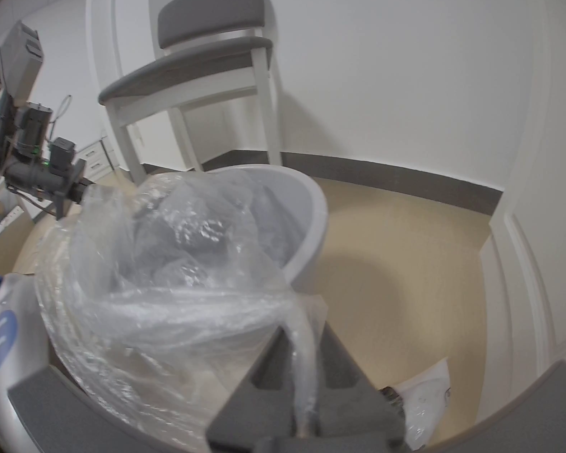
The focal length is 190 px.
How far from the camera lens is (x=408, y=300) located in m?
0.289

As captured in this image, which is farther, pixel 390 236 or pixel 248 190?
pixel 390 236

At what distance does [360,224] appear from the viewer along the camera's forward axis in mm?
478

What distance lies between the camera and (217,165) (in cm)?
90.6

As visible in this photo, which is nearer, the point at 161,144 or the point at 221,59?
the point at 221,59

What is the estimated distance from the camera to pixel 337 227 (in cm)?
48.2

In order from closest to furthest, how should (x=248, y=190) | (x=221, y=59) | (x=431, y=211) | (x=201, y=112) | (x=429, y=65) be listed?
(x=248, y=190) → (x=221, y=59) → (x=429, y=65) → (x=431, y=211) → (x=201, y=112)

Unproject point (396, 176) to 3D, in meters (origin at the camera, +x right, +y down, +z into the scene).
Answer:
(0.376, -0.165, 0.537)

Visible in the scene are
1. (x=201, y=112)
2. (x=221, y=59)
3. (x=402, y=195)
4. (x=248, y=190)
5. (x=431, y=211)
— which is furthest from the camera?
(x=201, y=112)

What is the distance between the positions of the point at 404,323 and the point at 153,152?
1.305 metres

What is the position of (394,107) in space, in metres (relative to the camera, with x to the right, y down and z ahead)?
(0.319, -0.347, 0.425)

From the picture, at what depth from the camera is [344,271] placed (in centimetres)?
37.3

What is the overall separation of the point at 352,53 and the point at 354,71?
0.056 m

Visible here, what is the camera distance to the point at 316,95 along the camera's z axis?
539 mm

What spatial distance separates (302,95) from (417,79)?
380mm

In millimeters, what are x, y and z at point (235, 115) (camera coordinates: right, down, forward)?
(-238, -523, 796)

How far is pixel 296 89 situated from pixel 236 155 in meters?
0.485

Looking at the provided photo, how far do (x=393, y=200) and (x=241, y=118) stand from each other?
2.412 ft

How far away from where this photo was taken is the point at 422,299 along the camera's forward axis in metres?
0.282

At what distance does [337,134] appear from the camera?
583mm

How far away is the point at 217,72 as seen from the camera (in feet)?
0.900

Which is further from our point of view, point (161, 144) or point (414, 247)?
point (161, 144)

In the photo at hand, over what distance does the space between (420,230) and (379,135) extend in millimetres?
318
